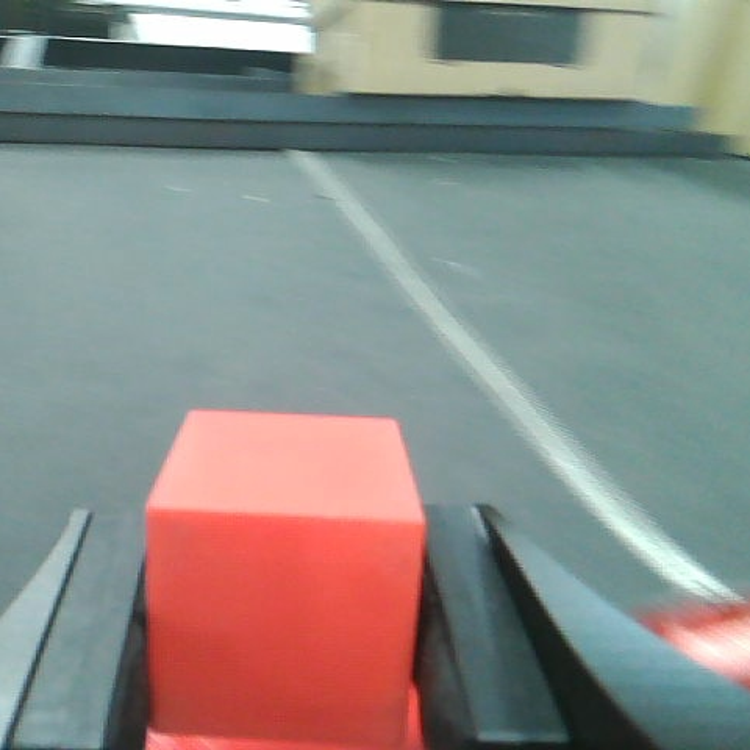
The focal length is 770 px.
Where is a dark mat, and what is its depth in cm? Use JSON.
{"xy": [8, 313], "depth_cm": 63.9}
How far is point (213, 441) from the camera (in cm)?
11.5
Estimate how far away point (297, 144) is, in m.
1.18
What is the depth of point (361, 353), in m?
0.63
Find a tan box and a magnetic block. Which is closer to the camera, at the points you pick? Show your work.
Tan box: pixel (508, 47), depth ≈ 115.7 cm
Magnetic block: pixel (283, 571), depth ≈ 9.8 cm
Compare the depths: 9.8 < 115.7
Closer to the camera: magnetic block
